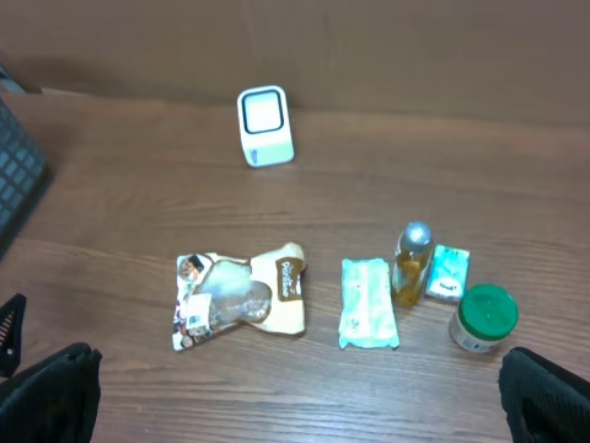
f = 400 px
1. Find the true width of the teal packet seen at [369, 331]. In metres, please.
My estimate is 0.067 metres.
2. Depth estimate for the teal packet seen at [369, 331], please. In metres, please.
0.545 metres.
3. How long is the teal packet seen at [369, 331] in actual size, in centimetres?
Somewhere around 12.2 centimetres.
